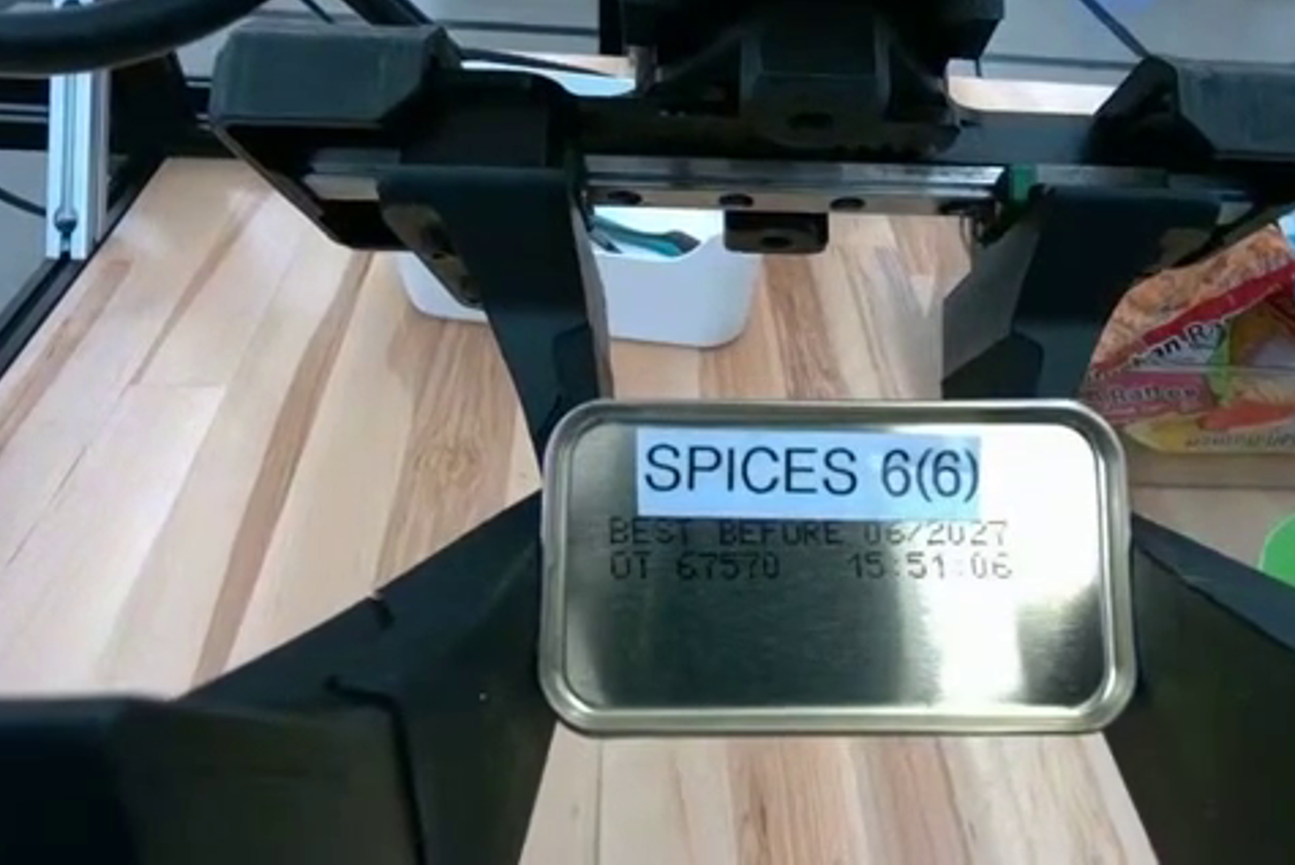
Jaw opening for the metal tin (inches)? 1.3 inches
What's the depth to the metal tin (inches)? 3.5 inches
Estimate the physical length of the metal tin from the picture. In inches, please. 2.2 inches
